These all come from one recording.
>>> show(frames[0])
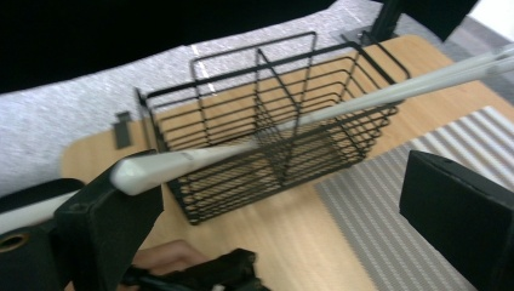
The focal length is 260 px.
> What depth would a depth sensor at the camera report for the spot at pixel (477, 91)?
Around 395mm.
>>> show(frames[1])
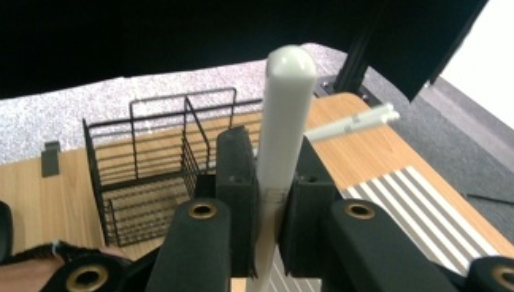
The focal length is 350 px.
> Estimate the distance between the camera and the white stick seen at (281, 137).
Around 70mm.
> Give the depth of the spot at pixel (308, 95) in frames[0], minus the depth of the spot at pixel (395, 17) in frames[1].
-1016mm.
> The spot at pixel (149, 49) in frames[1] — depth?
Around 1224mm.
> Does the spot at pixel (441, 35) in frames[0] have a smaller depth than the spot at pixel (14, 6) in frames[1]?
No.
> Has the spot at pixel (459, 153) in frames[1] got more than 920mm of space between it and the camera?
Yes.
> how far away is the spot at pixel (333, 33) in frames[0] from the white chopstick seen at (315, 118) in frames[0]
Around 1460mm.
